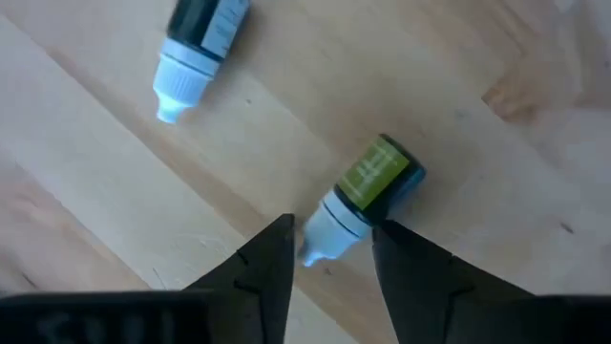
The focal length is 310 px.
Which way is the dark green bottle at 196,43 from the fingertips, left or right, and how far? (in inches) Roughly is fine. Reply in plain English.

Compared with the fingertips, the dark green bottle at 196,43 sits off to the side by 2 in to the left.

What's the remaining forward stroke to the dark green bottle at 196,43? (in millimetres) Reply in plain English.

The forward distance from the fingertips along the approach axis to the dark green bottle at 196,43 is 10 mm.

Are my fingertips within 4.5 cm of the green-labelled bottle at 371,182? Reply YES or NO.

YES

